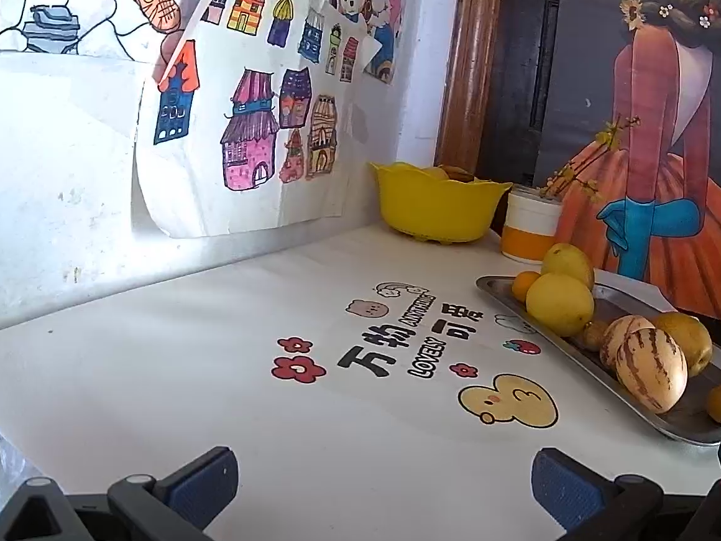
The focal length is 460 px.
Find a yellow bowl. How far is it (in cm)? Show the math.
Pixel: (424, 204)
Opposite edges: (379, 195), (493, 214)
Size in pixels = sqrt((493 - 379)**2 + (214 - 195)**2) = 116 px
Actual size ~ 16.8 cm
Distance from the camera = focal length * actual size / size in pixels = 460 * 16.8 / 116 = 66.6 cm
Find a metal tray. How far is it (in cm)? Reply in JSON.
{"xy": [683, 429], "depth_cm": 22.9}
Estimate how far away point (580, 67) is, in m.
0.800
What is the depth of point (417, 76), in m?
0.718
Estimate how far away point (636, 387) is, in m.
0.261
